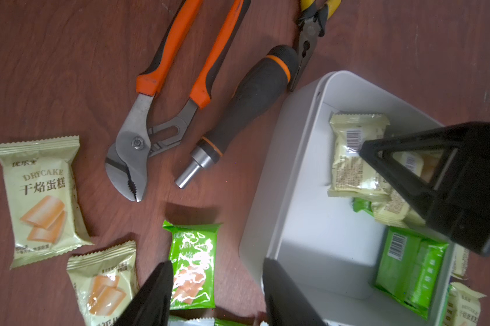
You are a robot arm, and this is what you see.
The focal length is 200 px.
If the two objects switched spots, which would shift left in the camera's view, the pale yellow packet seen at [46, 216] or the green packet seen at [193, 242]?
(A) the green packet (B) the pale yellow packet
A
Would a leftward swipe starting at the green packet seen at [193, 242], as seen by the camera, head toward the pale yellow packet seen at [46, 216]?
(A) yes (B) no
A
